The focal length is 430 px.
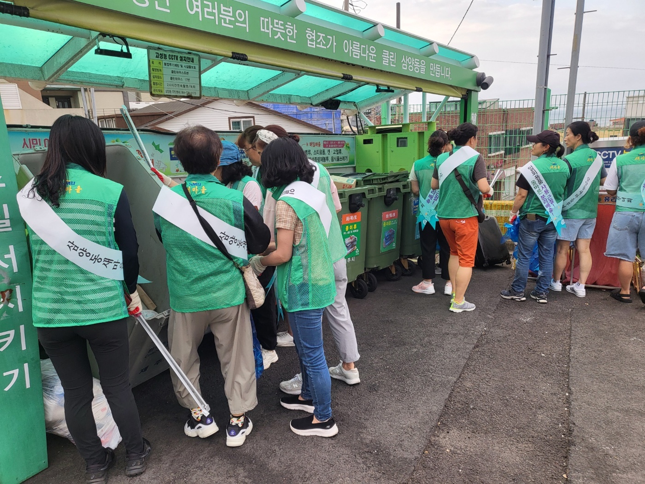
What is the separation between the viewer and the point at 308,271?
237 cm

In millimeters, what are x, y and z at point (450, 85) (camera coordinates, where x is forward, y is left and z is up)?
(6258, -1869, 2293)

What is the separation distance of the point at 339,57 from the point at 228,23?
1.36m

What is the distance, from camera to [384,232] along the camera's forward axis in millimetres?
5211

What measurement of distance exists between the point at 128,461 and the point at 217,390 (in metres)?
0.87

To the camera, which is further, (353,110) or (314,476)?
(353,110)

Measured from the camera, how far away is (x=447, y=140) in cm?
466

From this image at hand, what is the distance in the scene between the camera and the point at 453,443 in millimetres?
2506

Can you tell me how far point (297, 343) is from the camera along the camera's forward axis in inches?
97.9

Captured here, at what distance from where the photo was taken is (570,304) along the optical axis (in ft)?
15.2

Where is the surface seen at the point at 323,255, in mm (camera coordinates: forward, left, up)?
(2414, -6, -77)

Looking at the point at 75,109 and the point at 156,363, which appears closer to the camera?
the point at 156,363

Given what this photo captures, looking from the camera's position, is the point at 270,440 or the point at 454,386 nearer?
the point at 270,440

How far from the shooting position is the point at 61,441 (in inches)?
103

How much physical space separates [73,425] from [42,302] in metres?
0.66

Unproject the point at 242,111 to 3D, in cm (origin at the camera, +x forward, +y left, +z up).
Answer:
(1886, 354, 575)

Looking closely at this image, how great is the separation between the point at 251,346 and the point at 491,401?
1681 millimetres

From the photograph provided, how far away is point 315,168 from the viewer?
2.62 meters

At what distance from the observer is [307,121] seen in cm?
1994

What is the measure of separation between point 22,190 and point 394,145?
542 cm

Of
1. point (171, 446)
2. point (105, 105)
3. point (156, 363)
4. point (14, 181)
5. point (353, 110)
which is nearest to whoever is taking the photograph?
point (14, 181)

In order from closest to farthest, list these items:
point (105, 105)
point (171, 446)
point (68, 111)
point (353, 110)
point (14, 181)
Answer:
point (14, 181)
point (171, 446)
point (353, 110)
point (68, 111)
point (105, 105)

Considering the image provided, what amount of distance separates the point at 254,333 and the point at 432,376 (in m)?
1.40
